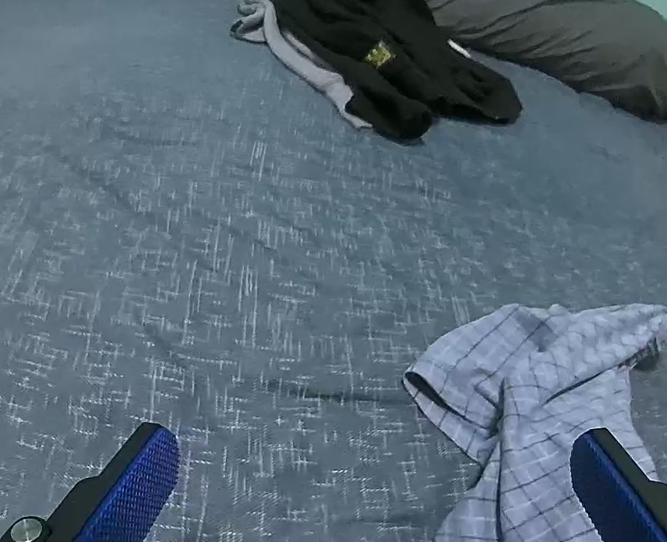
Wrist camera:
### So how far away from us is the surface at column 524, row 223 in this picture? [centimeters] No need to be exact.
approx. 42 cm

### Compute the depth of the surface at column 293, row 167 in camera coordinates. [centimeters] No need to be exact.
approx. 38 cm

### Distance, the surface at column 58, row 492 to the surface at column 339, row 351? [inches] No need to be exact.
approx. 6 in

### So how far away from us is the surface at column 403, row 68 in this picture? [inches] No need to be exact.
approx. 20 in

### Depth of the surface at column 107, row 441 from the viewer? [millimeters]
approx. 189 mm

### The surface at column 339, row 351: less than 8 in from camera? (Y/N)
N

